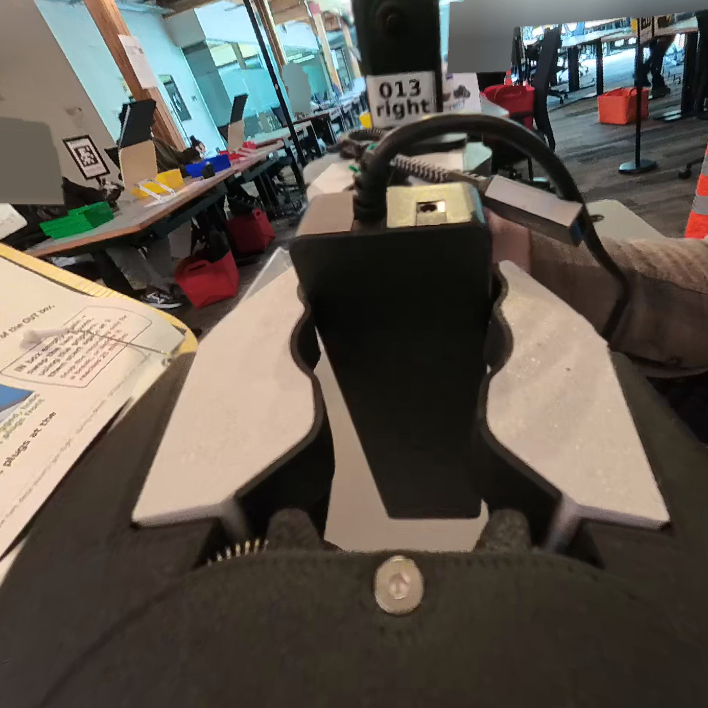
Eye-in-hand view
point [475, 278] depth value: 9.7cm.
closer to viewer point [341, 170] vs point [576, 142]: Point [341, 170].
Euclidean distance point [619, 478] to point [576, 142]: 450.4cm.
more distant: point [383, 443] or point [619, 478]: Point [383, 443].
